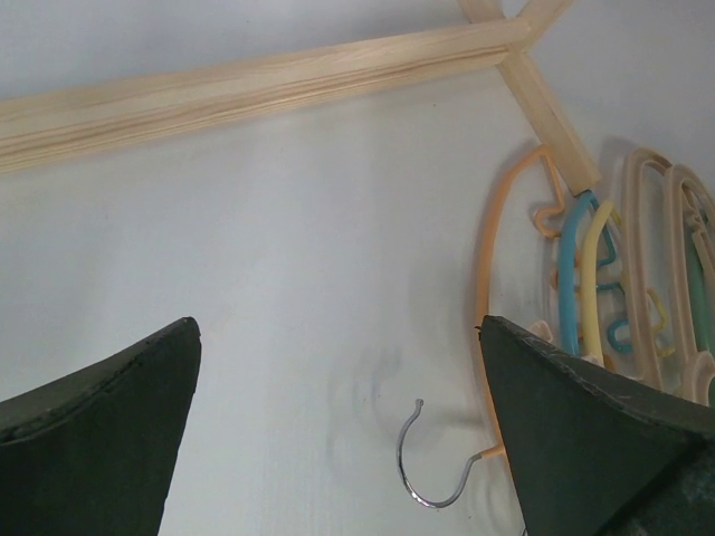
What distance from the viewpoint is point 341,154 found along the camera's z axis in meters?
0.334

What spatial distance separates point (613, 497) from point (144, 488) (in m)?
0.095

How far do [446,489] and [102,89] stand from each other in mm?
295

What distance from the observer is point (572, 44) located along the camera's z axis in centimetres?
47.2

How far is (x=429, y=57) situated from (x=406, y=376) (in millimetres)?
233

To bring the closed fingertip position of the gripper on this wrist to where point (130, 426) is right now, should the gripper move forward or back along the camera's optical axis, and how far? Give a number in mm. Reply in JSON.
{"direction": "back", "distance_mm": 50}

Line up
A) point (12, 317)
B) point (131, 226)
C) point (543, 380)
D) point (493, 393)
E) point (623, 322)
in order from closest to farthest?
point (543, 380)
point (493, 393)
point (12, 317)
point (131, 226)
point (623, 322)

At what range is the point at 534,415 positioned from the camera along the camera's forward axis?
0.358ft

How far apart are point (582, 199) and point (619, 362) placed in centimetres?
12.8

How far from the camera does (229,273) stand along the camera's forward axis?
0.279 metres

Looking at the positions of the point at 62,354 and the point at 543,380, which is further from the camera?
the point at 62,354

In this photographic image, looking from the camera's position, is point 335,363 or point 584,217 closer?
point 335,363

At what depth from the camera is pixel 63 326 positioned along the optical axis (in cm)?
23.9

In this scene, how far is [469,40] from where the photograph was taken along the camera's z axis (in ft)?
1.208

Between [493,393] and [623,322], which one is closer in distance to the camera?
[493,393]

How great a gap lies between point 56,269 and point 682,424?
27.2cm

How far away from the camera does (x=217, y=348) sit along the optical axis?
0.263 m

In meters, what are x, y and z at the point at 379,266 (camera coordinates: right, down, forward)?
(0.014, -0.001, 0.315)

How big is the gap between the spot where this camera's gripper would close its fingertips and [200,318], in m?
0.142

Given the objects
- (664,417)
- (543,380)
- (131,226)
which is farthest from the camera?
(131,226)

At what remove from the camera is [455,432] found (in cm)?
29.6

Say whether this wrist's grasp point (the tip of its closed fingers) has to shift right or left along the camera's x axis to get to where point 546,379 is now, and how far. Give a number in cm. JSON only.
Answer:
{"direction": "right", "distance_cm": 4.6}

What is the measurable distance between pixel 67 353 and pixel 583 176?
381 mm

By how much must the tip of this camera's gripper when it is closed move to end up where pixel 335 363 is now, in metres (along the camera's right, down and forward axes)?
(-0.008, 0.038, 0.135)

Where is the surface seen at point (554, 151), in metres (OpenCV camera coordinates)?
(0.164, -0.097, 0.403)

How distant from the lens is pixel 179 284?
0.267m

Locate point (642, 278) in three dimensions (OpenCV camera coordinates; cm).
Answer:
(21.4, 0.8, 36.4)
